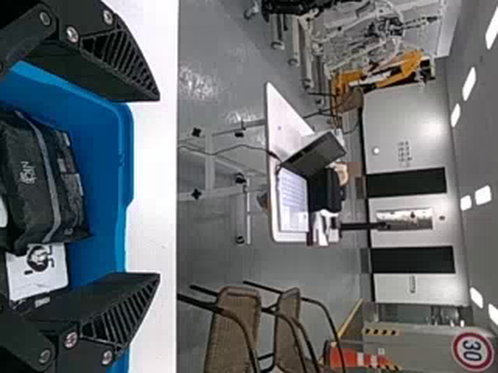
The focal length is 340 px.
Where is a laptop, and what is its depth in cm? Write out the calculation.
Position in the image: (315, 157)
Edge pixels: (281, 227), (326, 131)
Apparent size = sqrt((326 - 281)^2 + (227 - 131)^2) = 106 px
Actual size ≈ 38.6 cm
Distance from the camera = focal length * actual size / apparent size = 340 * 38.6 / 106 = 123.8 cm
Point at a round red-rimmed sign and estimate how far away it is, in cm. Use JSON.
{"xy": [472, 350], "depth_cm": 405.0}
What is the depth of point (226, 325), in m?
1.308
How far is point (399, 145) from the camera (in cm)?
838.3
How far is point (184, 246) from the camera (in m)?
1.854
